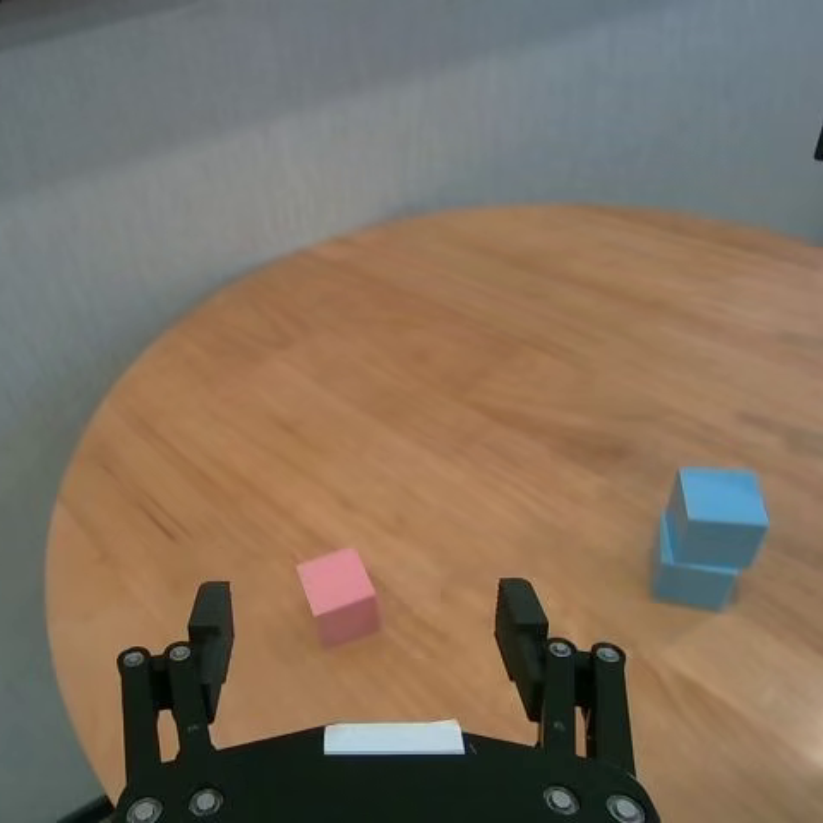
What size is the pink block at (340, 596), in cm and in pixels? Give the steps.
Real span ≈ 4.0 cm
Edge pixels: (327, 556), (355, 638)
Span in pixels = √((355 - 327)² + (638 - 556)²) = 87 px
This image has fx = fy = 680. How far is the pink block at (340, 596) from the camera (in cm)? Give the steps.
Depth = focal length · real span / span in pixels = 680 · 4.0 / 87 = 31.3 cm
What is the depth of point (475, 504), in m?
0.367
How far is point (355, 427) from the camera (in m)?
0.427
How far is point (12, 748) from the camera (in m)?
0.825
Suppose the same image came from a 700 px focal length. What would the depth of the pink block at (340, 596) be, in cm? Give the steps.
Depth = focal length · real span / span in pixels = 700 · 4.0 / 87 = 32.2 cm
